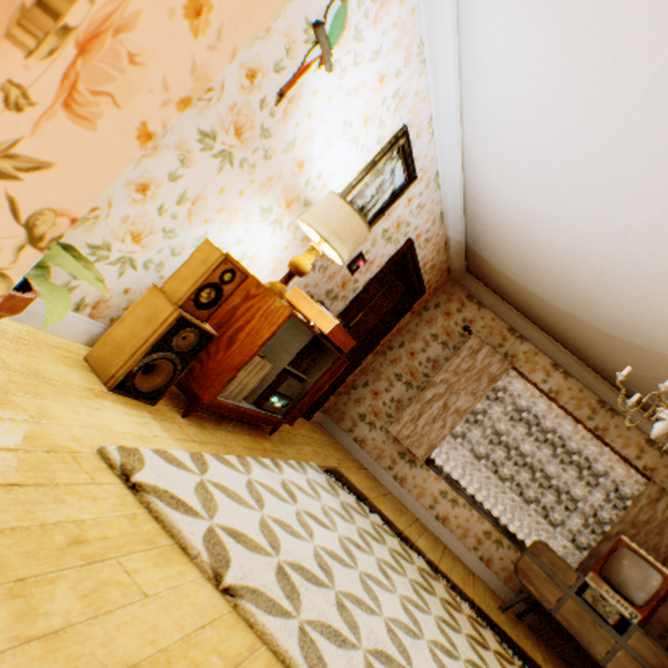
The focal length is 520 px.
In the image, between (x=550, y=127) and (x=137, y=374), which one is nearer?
(x=137, y=374)

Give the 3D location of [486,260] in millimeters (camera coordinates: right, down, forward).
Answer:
(2057, -951, 6806)

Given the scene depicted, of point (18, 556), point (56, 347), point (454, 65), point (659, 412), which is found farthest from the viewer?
point (454, 65)

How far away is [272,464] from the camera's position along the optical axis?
154 inches

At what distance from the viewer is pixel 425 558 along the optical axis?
514 centimetres

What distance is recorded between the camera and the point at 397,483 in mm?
7293

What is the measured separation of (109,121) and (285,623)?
72.9 inches

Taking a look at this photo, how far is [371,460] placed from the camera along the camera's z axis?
7476 millimetres

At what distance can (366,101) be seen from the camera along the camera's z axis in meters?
3.72

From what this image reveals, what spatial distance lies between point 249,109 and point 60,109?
2.27m

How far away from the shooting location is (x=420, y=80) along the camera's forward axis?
401 cm

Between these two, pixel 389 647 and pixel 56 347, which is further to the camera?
pixel 56 347

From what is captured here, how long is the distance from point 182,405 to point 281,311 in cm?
98

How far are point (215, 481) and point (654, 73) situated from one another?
3.18m

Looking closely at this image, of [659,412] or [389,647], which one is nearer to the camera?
[389,647]

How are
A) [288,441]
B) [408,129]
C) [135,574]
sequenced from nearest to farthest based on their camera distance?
[135,574]
[408,129]
[288,441]

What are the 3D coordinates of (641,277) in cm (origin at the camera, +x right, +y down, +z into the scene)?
(265, -48, 422)

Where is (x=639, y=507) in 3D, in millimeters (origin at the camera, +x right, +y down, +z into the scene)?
(4050, 2310, 6265)

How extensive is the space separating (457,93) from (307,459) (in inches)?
138

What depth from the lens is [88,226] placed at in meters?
2.82

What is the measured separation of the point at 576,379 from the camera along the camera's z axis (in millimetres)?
6999

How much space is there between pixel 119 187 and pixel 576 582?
19.1 ft

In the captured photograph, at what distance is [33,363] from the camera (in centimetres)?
259
